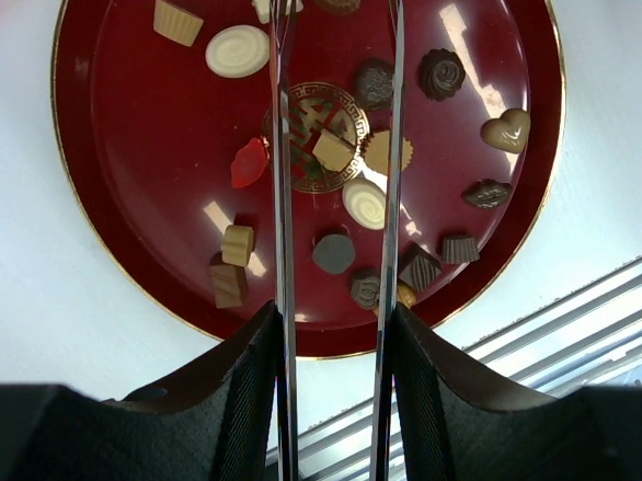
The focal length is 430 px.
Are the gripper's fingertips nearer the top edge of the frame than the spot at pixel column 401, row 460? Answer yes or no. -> Yes.
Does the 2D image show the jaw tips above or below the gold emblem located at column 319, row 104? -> The jaw tips appear below the gold emblem located at column 319, row 104 in the 2D image.
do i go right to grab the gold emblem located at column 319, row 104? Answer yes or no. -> no
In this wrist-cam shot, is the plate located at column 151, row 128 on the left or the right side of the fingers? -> Hmm, left.
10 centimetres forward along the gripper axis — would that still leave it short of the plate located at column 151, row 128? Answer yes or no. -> yes
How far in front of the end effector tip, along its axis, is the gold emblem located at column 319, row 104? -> 16.4 centimetres from the fingertips.
